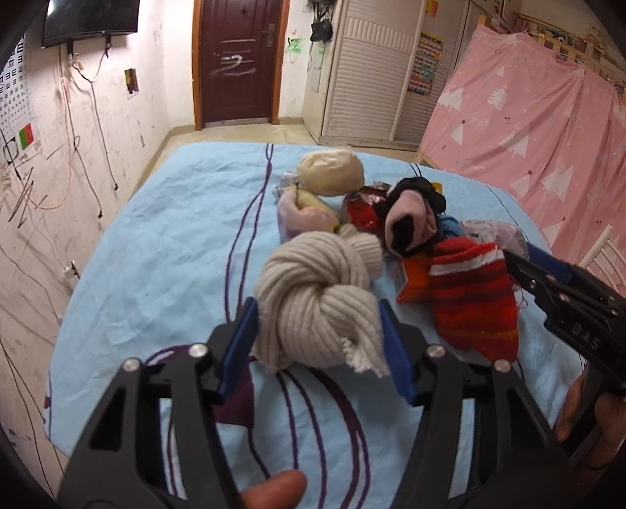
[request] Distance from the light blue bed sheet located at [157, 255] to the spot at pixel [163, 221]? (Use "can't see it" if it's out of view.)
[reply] 4.1 cm
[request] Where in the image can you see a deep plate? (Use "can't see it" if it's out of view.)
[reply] can't see it
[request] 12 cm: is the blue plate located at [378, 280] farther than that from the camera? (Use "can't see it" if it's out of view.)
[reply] can't see it
